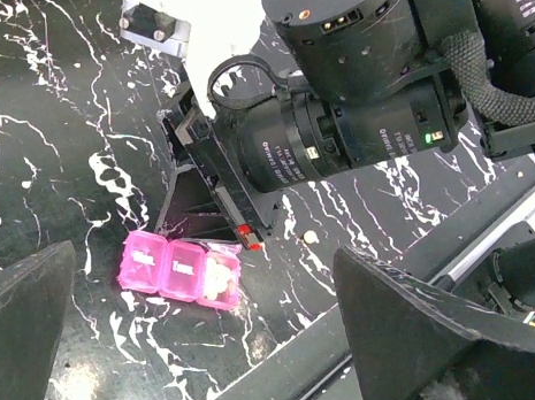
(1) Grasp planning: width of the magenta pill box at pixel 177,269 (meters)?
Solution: 0.041m
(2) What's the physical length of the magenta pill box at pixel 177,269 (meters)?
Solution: 0.086m
